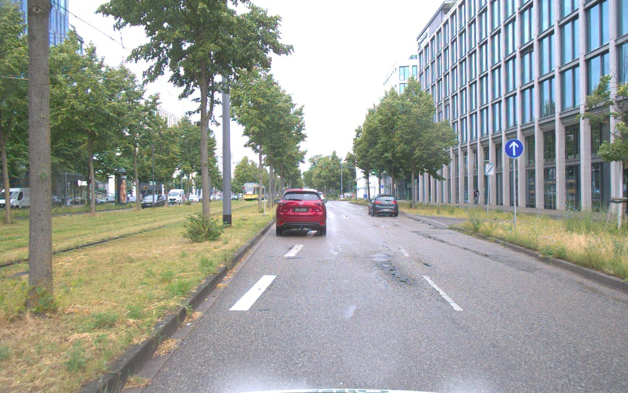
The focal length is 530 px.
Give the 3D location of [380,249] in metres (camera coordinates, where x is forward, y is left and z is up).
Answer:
(14.53, -1.70, -1.46)

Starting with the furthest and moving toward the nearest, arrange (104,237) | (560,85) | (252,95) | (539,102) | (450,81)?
1. (450,81)
2. (539,102)
3. (560,85)
4. (252,95)
5. (104,237)

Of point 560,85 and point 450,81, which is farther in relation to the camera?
point 450,81

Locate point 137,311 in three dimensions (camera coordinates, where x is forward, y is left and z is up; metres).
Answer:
(5.61, 1.93, -1.19)

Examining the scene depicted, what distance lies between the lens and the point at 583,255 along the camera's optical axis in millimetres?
10575

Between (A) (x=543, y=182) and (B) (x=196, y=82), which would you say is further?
(A) (x=543, y=182)

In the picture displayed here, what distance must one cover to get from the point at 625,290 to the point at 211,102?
459 inches

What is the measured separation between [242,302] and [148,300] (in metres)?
1.31

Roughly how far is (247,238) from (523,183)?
130 ft

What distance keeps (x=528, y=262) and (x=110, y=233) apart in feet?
45.2

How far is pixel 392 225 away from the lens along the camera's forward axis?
25856 millimetres

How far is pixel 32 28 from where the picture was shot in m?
5.56

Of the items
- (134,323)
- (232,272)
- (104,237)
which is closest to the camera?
(134,323)

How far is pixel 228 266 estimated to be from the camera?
32.8ft

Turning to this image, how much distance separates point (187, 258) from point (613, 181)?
106 ft

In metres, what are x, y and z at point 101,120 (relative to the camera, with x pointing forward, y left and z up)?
(33.22, 13.69, 4.36)

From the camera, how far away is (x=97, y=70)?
34.0 meters

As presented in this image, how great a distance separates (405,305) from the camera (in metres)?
7.19

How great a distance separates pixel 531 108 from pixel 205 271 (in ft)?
148

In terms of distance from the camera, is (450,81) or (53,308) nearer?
(53,308)

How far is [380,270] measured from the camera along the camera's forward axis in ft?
35.3

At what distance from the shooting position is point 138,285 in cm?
763

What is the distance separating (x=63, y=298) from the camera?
5642mm
